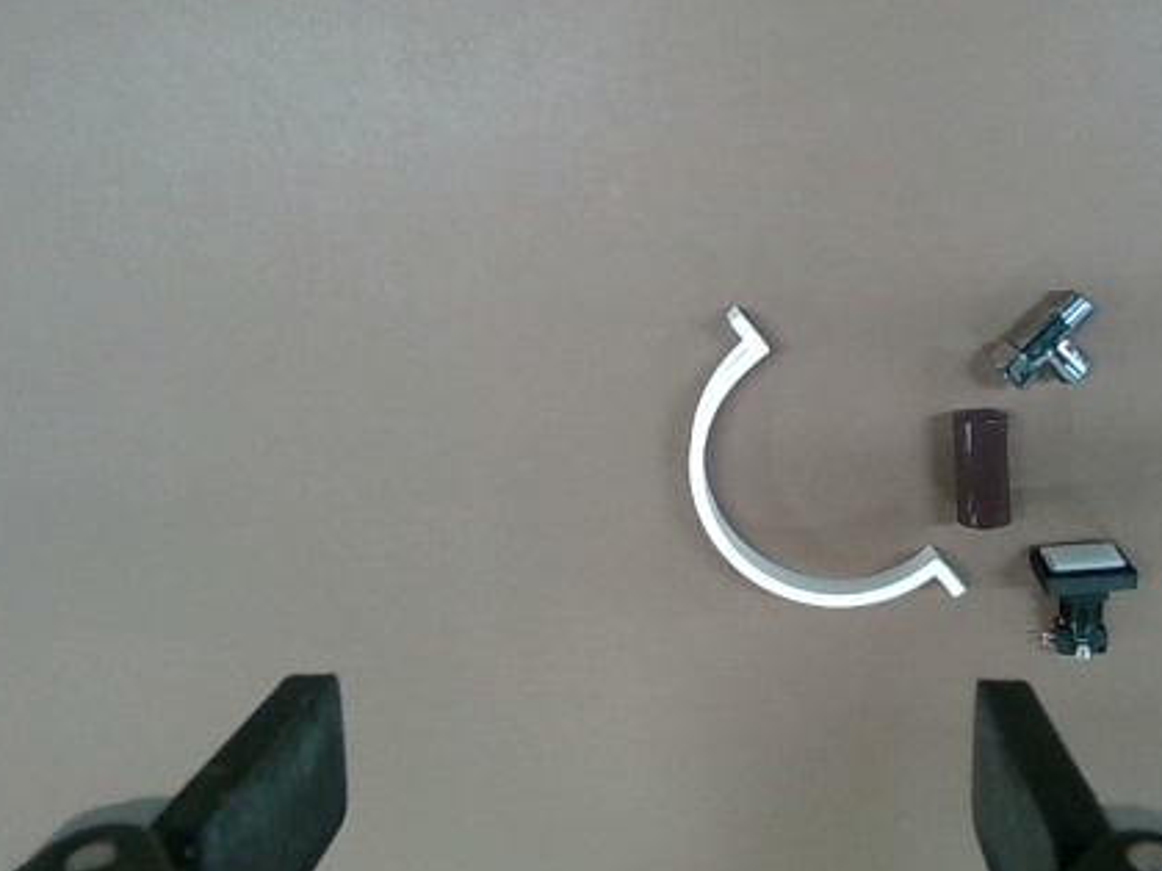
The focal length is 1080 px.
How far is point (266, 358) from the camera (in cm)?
59.0
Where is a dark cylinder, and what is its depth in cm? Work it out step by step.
Position in the image: (978, 432)
Opposite edges: (980, 409), (984, 528)
Apparent size = sqrt((984 - 980)**2 + (528 - 409)**2) = 119 px
Physical size ~ 6.4 cm
Depth = focal length * physical size / apparent size = 1080 * 6.4 / 119 = 58.1 cm
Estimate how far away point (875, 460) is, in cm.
59.8
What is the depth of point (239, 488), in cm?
60.1
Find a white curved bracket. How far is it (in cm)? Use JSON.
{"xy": [831, 593], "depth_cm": 58.5}
